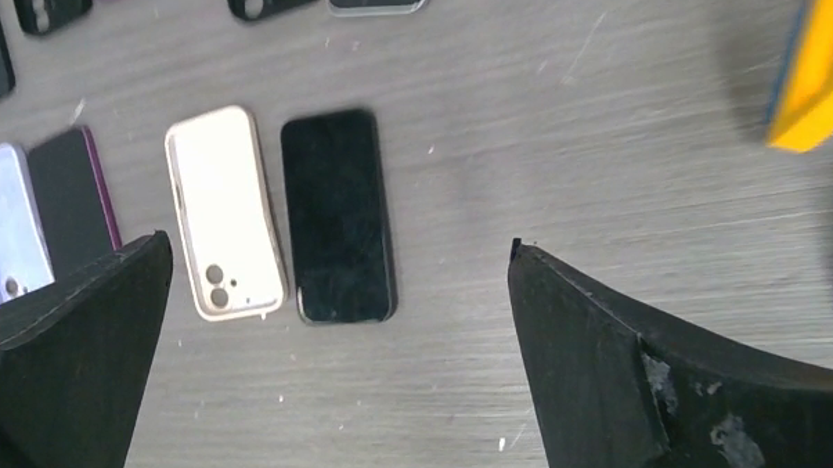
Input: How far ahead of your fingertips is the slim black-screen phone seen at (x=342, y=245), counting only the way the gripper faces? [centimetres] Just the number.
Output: 15.2
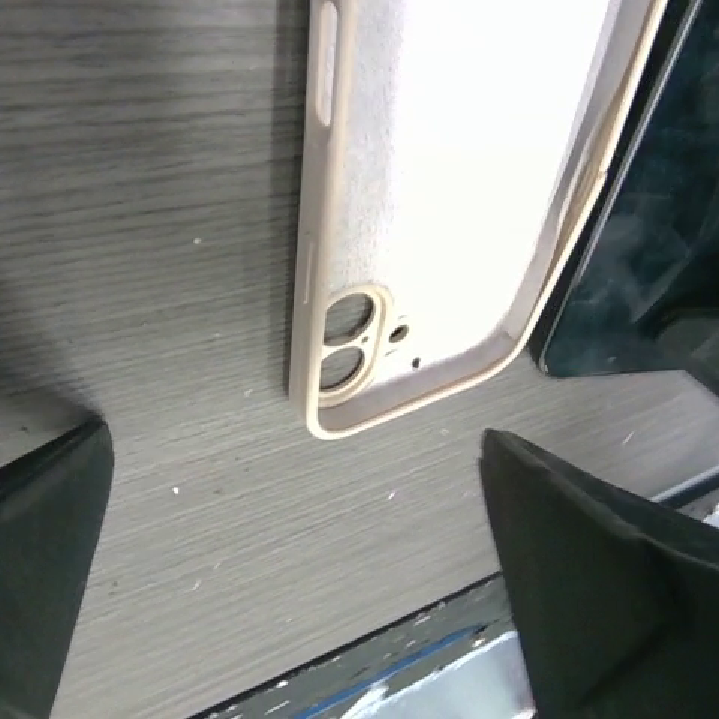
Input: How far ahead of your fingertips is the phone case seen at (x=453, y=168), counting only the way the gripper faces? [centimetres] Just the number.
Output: 4.4
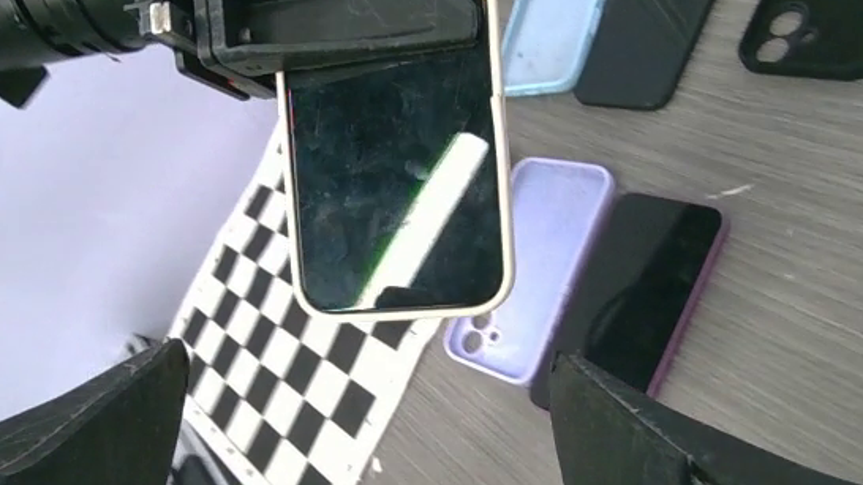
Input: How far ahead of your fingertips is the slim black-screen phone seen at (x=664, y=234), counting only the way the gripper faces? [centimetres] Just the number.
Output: 19.7
